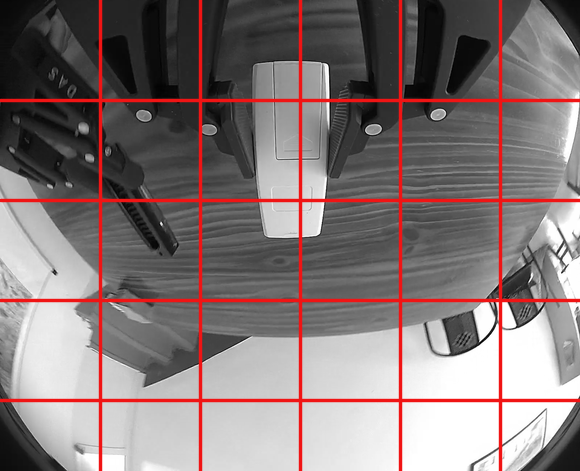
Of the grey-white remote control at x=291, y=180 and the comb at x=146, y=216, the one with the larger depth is the comb.
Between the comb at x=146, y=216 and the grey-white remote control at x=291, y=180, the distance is 11.4 cm.
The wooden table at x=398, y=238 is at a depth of 25.5 cm.
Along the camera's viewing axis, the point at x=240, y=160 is 10.0 cm out.
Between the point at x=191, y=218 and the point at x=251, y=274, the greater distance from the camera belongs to the point at x=251, y=274.
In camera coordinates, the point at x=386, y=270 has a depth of 30.2 cm.
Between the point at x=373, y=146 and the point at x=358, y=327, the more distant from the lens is the point at x=358, y=327.
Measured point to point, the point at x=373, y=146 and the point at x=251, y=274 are 24.1 cm apart.
